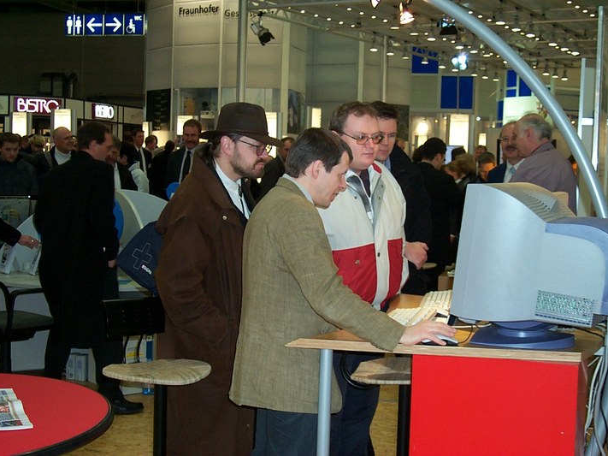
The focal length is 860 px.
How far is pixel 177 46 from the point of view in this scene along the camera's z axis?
16.8 meters

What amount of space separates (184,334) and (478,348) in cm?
133

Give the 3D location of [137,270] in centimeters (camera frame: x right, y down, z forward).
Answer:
(-67, 17, 348)

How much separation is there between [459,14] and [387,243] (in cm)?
89

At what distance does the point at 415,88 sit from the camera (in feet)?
77.6

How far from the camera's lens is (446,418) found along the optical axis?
236cm

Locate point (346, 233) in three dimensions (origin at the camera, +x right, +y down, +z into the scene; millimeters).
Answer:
(150, 21, 3017)

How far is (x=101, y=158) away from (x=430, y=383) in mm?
2940

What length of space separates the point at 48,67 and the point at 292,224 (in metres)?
27.0

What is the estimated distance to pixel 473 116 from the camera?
885 inches

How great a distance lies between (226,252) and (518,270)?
1302 millimetres

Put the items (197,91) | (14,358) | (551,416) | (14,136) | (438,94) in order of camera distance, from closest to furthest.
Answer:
(551,416)
(14,358)
(14,136)
(197,91)
(438,94)

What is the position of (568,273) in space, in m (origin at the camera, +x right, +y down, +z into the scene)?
(0.69, 0.12, 2.24)

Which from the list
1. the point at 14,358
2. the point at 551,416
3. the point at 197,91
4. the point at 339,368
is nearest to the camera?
the point at 551,416

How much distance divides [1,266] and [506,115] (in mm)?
14457

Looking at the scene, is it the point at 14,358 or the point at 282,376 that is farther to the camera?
the point at 14,358

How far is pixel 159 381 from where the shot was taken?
2.77 m

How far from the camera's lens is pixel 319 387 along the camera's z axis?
8.32ft

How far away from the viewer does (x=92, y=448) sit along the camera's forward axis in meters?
4.32

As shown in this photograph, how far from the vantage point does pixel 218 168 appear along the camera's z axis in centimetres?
335

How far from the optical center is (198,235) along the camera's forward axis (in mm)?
3171

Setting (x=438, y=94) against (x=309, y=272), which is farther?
(x=438, y=94)

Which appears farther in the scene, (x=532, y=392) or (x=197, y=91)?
(x=197, y=91)
